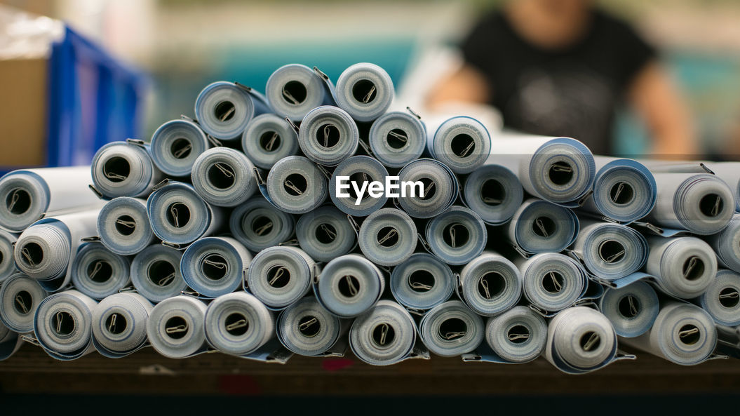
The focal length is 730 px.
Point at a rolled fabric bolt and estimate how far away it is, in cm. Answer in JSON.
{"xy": [679, 334], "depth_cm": 68.7}
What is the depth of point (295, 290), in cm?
67.8
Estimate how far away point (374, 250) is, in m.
0.69
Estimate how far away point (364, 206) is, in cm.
68.3
